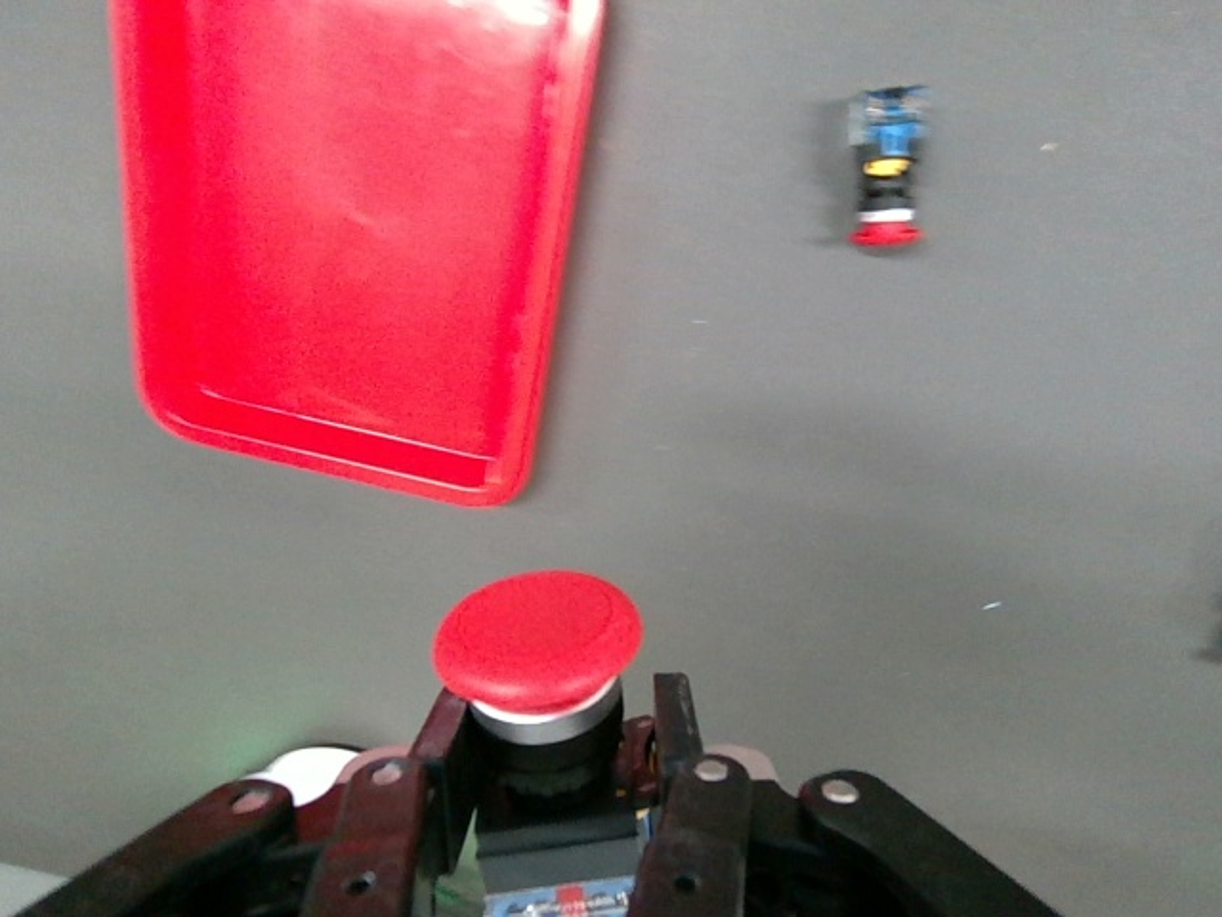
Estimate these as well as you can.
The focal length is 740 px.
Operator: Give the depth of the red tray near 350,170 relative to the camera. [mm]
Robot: Approx. 443 mm
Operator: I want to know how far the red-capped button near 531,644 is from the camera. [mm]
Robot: Approx. 136 mm
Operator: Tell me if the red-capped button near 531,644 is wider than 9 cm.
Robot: No
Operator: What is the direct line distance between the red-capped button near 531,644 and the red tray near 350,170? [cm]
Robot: Approx. 40 cm
